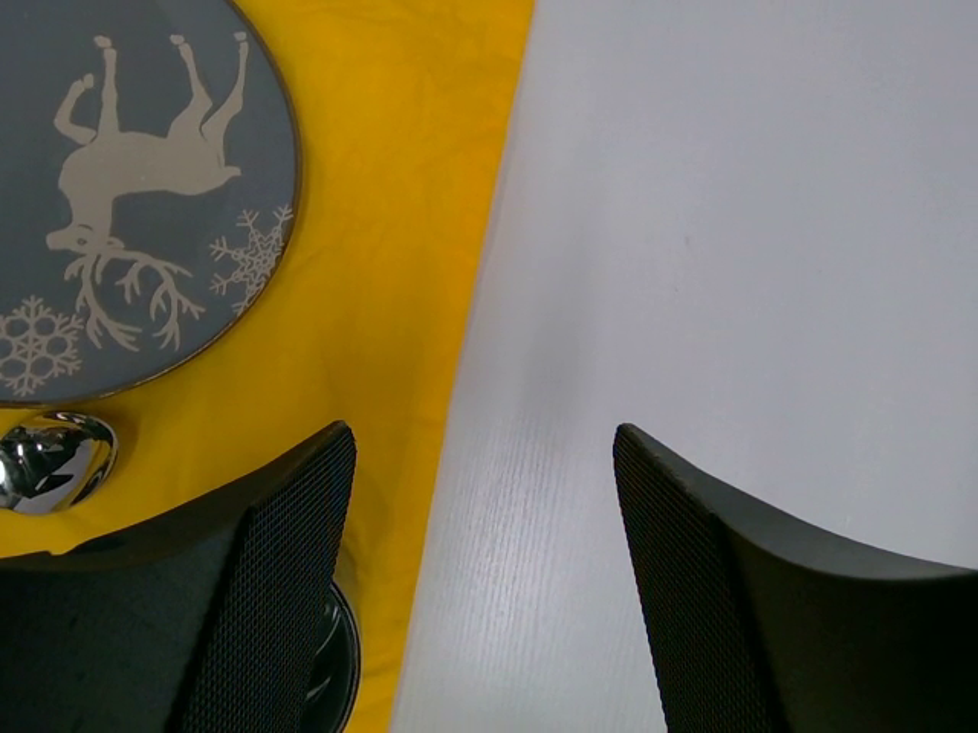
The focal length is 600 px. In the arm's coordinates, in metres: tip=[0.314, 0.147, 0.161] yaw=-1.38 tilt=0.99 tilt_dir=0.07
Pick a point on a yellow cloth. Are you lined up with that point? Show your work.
Yellow cloth: at (402, 84)
Going straight down, the gripper lands at: (434, 433)
Error right in the picture ≈ -0.019 m
Error up in the picture ≈ 0.170 m
Picture right, in the arm's axes = (cos(yaw), sin(yaw)) = (cos(-1.38), sin(-1.38)) = (0.190, -0.982)
Picture up, in the arm's axes = (-sin(yaw), cos(yaw)) = (0.982, 0.190)
Move = error right × picture right + error up × picture up = -0.019 × (0.190, -0.982) + 0.170 × (0.982, 0.190) = (0.163, 0.051) m
New position = tip + move = (0.314, 0.147) + (0.163, 0.051) = (0.477, 0.198) m
Distance to move = √(0.163² + 0.051²) = 0.171 m
Lined up (within 0.02 m)? 0.171 ≥ 0.02, so no
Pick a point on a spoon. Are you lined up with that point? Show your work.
Spoon: at (58, 454)
Going straight down, the gripper lands at: (434, 433)
Error right in the picture ≈ -0.152 m
Error up in the picture ≈ -0.008 m
Picture right, in the arm's axes = (cos(yaw), sin(yaw)) = (cos(-1.38), sin(-1.38)) = (0.190, -0.982)
Picture up, in the arm's axes = (-sin(yaw), cos(yaw)) = (0.982, 0.190)
Move = error right × picture right + error up × picture up = -0.152 × (0.190, -0.982) + (-0.008) × (0.982, 0.190) = (-0.037, 0.148) m
New position = tip + move = (0.314, 0.147) + (-0.037, 0.148) = (0.277, 0.295) m
Distance to move = √((-0.037)² + 0.148²) = 0.153 m
Lined up (within 0.02 m)? 0.153 ≥ 0.02, so no
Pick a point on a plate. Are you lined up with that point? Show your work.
Plate: at (150, 141)
Going straight down, the gripper lands at: (434, 433)
Error right in the picture ≈ -0.131 m
Error up in the picture ≈ 0.131 m
Picture right, in the arm's axes = (cos(yaw), sin(yaw)) = (cos(-1.38), sin(-1.38)) = (0.190, -0.982)
Picture up, in the arm's axes = (-sin(yaw), cos(yaw)) = (0.982, 0.190)
Move = error right × picture right + error up × picture up = -0.131 × (0.190, -0.982) + 0.131 × (0.982, 0.190) = (0.104, 0.154) m
New position = tip + move = (0.314, 0.147) + (0.104, 0.154) = (0.418, 0.301) m
Distance to move = √(0.104² + 0.154²) = 0.186 m
Lined up (within 0.02 m)? 0.186 ≥ 0.02, so no
